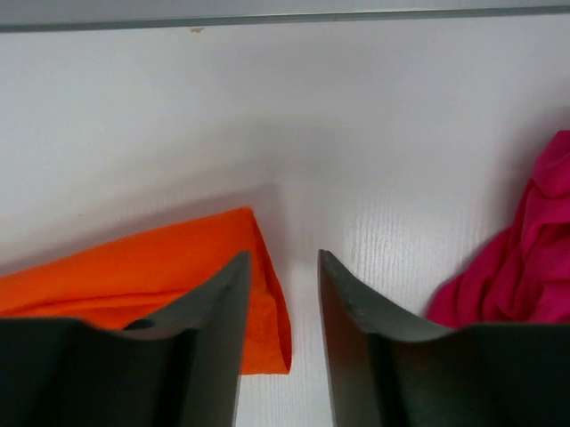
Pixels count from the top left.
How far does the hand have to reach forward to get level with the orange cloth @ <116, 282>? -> 4 cm
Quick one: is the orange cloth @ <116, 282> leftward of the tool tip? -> yep
